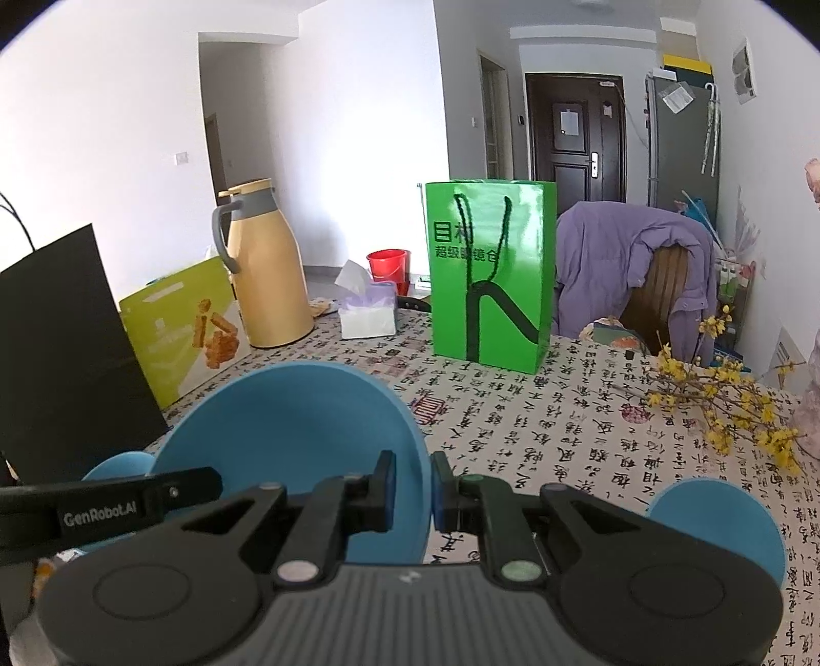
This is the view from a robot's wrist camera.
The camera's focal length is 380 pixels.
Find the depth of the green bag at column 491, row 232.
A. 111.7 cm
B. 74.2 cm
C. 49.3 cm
C

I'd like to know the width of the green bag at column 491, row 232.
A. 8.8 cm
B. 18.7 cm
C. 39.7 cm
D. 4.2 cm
B

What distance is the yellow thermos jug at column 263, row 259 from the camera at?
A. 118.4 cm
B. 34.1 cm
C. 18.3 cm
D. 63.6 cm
D

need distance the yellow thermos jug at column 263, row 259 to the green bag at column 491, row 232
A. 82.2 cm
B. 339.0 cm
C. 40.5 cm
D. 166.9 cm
C

